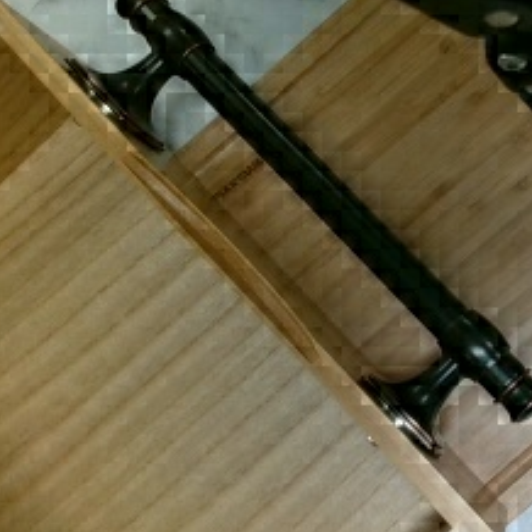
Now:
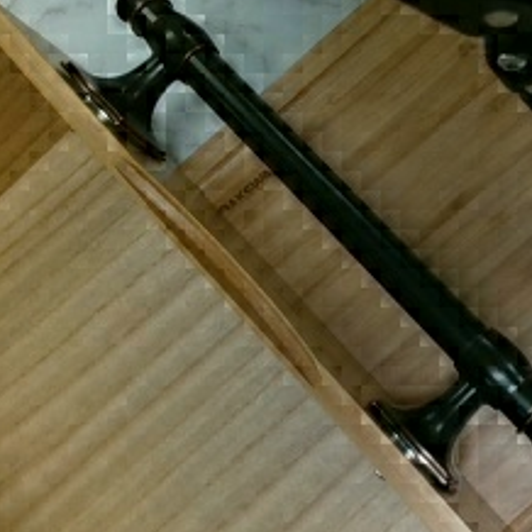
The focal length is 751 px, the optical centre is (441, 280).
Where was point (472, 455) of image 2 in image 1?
[453, 422]
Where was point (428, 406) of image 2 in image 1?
[414, 379]
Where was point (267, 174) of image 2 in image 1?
[260, 163]
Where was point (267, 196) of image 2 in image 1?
[260, 184]
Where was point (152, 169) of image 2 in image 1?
[153, 160]
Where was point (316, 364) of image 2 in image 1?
[313, 344]
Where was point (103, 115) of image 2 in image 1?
[107, 110]
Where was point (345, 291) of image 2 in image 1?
[334, 272]
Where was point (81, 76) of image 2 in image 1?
[85, 73]
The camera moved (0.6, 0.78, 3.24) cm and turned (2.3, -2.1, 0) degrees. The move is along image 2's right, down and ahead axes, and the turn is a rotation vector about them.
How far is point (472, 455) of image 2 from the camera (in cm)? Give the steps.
Same point in image 1: (453, 422)
Lens distortion: small
Without the rotation = (453, 422) rotated by (-2.3, 2.1, 0) degrees = (481, 454)
Shift in x = 481 - 472 = 9 px, too small to triangulate
Estimated depth ≈ 38.8 cm
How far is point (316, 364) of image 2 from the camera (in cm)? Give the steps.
Same point in image 1: (313, 344)
Lens distortion: small
Without the rotation = (313, 344) rotated by (-2.3, 2.1, 0) degrees = (341, 374)
Shift in x = 341 - 316 = 25 px
Pixels from centre = 341 - 441 = -100 px
Depth = (focal length · move right - pixels from centre · move ahead) / shift = (751 · 0.6 - (-100) · 3.24) / 25 = (450.6 - (-324)) / 25 = 774.6 / 25 = 31.0 cm
